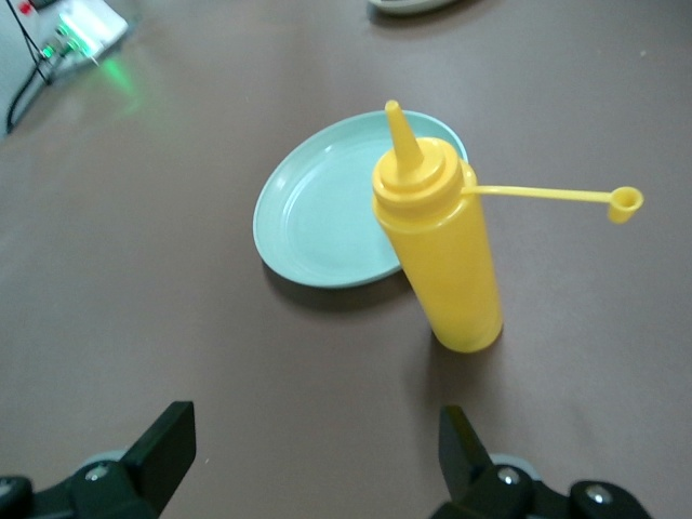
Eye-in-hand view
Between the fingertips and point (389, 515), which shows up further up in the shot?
the fingertips
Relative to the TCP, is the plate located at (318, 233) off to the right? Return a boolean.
false
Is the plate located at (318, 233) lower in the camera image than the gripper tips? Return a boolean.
false
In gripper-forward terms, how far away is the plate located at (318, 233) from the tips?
approx. 0.222 metres
